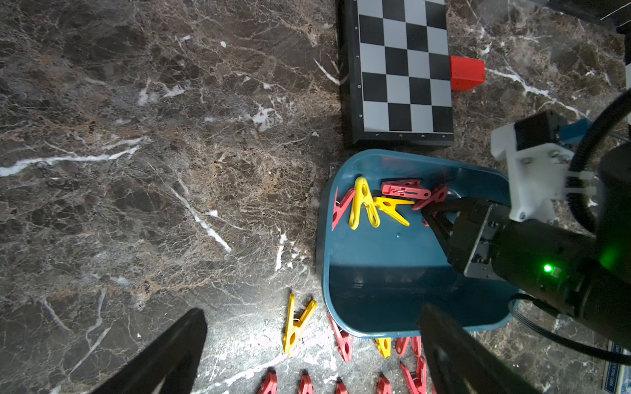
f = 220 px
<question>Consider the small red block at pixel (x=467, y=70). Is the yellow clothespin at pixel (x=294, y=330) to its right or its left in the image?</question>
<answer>Left.</answer>
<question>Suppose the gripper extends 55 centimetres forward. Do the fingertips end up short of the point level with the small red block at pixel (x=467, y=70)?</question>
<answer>No.</answer>
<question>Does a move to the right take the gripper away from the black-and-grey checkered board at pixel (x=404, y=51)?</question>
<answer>No.</answer>
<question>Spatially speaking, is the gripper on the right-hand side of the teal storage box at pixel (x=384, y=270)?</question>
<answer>No.</answer>
